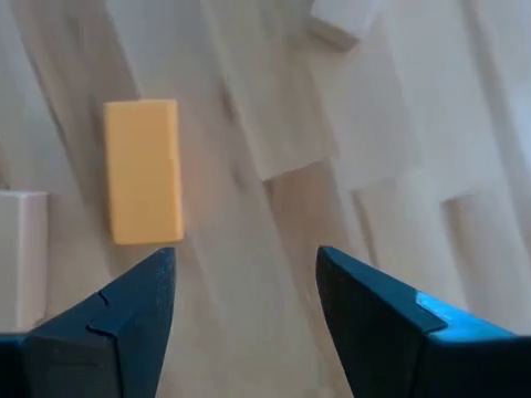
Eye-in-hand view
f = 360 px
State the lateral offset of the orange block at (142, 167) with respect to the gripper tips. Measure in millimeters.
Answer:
42 mm to the left.
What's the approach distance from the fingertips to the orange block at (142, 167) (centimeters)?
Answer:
About 5.2 cm.
